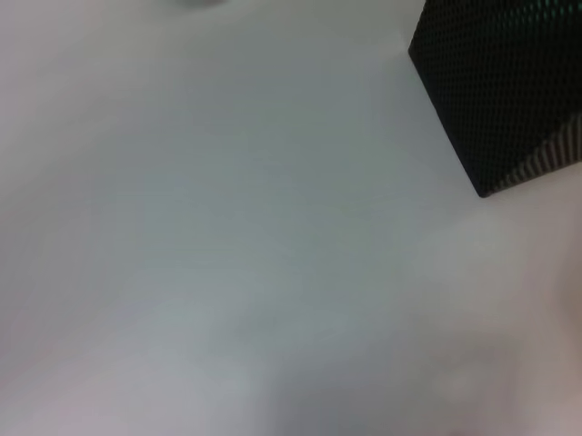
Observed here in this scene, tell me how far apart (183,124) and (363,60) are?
3.12 inches

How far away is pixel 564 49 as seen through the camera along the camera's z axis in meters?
0.140

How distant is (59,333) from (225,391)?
0.206 feet

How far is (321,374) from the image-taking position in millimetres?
194

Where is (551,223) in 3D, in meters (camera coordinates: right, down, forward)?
(0.097, 0.002, 0.211)

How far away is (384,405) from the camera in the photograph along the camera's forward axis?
19.1 cm

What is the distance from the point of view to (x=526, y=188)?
21.5 cm

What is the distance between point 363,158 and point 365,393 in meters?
0.089

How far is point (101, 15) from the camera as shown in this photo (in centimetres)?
23.6

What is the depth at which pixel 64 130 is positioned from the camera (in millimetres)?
221

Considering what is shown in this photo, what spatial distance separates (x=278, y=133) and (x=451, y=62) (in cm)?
7.0

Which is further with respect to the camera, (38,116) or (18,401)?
(38,116)

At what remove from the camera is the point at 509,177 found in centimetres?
19.4

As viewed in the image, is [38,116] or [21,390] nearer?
[21,390]

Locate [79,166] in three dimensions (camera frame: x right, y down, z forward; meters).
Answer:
(-0.085, -0.021, 0.216)

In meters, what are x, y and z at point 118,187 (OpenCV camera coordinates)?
(-0.069, -0.012, 0.214)

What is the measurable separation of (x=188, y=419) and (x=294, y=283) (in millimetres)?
59

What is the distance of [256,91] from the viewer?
227 millimetres

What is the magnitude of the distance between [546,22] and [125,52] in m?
0.163

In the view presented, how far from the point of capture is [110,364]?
0.195m
